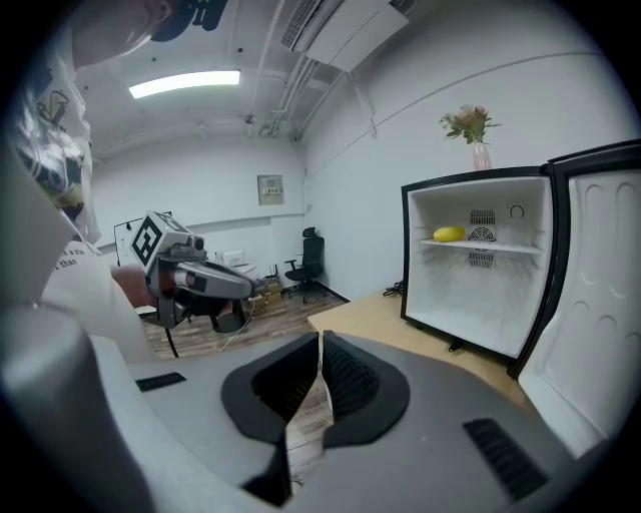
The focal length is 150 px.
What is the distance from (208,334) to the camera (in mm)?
1539

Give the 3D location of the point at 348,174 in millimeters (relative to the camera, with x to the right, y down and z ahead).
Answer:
(320, -1001, 1714)

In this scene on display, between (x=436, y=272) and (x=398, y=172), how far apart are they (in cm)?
102.8

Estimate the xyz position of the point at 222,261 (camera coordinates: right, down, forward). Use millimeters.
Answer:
(-1291, 55, 1787)

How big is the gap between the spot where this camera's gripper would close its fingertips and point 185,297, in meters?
0.194

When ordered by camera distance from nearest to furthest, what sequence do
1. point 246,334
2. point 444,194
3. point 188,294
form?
1. point 188,294
2. point 444,194
3. point 246,334

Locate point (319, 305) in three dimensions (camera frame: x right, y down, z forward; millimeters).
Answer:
(-27, 730, 2241)

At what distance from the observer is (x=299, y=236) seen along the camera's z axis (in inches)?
110.47

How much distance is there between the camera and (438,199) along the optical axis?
0.428m

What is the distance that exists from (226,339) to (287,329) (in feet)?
2.443

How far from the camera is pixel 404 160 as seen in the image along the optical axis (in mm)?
1065

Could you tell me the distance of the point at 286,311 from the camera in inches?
83.69

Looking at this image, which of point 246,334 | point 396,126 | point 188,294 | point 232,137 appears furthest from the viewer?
point 232,137

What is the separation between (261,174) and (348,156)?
5.091 feet

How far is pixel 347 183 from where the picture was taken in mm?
1761

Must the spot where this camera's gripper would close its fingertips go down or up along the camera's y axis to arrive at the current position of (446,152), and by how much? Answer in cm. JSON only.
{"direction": "up", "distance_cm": 77.6}

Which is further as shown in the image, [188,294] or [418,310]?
[418,310]

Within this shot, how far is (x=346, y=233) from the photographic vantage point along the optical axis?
1.969 metres

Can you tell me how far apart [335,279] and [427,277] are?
6.308ft

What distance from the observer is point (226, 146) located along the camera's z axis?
2.007 m

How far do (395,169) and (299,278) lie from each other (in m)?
1.961

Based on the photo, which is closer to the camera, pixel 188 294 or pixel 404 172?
pixel 188 294

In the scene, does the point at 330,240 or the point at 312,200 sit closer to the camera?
the point at 330,240

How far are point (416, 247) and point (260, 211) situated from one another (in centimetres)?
250.7

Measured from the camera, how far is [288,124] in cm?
214.2

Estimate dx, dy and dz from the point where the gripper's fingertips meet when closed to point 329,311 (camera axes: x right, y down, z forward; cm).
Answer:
(4.0, 19.6, 56.9)

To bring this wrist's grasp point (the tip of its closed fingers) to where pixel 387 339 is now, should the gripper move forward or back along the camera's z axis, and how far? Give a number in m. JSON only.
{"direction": "forward", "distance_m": 0.343}
